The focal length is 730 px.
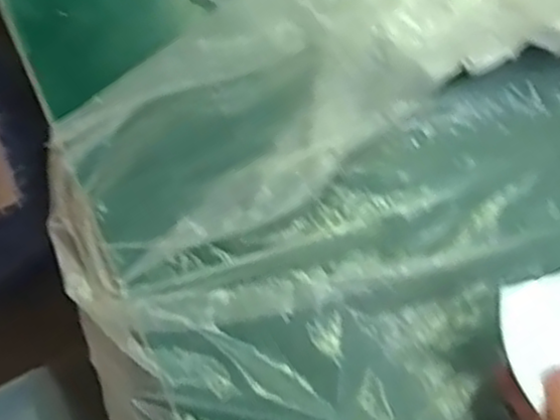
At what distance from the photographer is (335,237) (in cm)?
39.9

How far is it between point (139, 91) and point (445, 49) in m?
0.174

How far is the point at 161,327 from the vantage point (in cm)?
38.1

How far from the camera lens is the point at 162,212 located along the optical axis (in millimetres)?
401

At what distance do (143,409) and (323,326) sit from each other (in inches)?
3.86

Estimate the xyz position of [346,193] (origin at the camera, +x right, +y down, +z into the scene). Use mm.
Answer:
(37, -10, 415)

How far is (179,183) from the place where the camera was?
0.401 m

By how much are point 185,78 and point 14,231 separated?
760 mm

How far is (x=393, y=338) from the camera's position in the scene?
15.08 inches

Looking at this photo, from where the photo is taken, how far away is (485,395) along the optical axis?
0.380m

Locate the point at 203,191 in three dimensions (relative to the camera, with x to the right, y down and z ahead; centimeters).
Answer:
(-4.2, -1.1, 40.2)

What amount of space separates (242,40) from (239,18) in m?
0.016

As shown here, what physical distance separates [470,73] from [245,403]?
23.2cm

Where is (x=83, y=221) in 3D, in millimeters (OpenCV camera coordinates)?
(-111, 6, 410)

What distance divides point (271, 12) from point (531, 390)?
0.233m

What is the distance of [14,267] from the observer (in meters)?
1.147

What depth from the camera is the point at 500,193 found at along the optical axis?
0.414 metres

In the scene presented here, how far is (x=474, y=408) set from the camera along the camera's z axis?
378 millimetres
